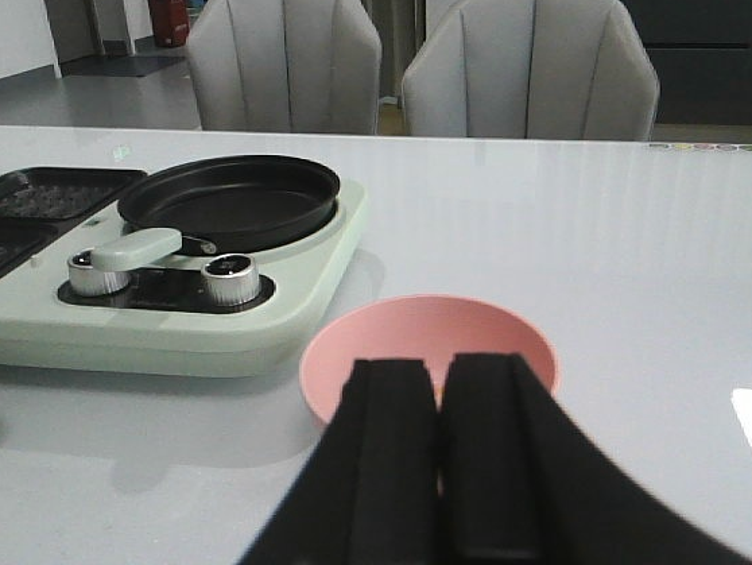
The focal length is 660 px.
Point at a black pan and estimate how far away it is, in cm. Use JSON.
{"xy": [245, 204], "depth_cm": 54.5}
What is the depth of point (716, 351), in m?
0.45
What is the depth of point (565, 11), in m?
1.30
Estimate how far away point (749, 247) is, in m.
0.59
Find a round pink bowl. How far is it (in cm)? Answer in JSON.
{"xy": [429, 328], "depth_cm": 39.1}
